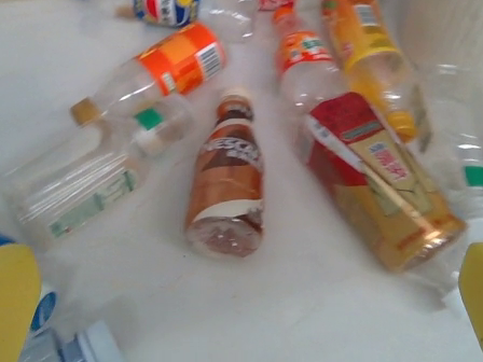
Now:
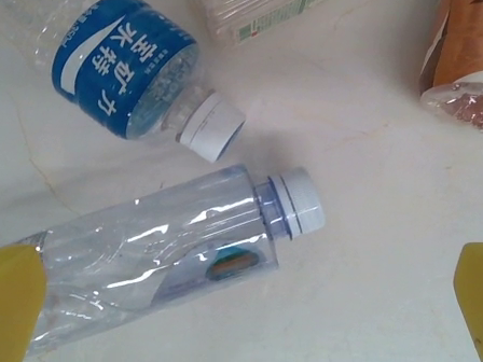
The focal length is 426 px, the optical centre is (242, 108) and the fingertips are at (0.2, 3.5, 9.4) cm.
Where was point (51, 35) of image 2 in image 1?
out of view
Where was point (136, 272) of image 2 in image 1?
out of view
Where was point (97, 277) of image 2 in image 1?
out of view
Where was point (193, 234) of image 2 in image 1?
out of view
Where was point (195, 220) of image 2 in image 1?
out of view
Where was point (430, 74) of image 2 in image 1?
[187, 221]
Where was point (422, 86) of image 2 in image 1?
[185, 231]
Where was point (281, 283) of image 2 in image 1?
out of view
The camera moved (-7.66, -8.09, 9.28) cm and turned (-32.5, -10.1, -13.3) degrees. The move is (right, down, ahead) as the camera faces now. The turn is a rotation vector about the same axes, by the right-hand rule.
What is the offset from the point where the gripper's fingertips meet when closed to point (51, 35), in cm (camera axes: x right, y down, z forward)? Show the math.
In image 1: out of view, so can't triangulate
Estimated depth: about 19.6 cm
Right of the camera = (x - centre x) * depth / focal length = (51 - 242) * 19.6 / 426 = -8.8 cm
Down from the camera = (y - centre y) * depth / focal length = (35 - 108) * 19.6 / 426 = -3.4 cm
From the fingertips = (right, down, depth) - fingertips = (-8.8, -3.4, 19.6) - (0.2, 3.5, 9.4) = (-9.0, -6.9, 10.2) cm
Between the fingers? no
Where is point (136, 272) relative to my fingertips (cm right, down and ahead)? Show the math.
In image 1: out of view, so can't triangulate
Estimated depth: about 19.4 cm
Right of the camera: about -4.9 cm
Down from the camera: about 7.6 cm
From the fingertips = (right, down, depth) - fingertips = (-4.9, 7.6, 19.4) - (0.2, 3.5, 9.4) = (-5.1, 4.1, 10.0) cm
Between the fingers? no
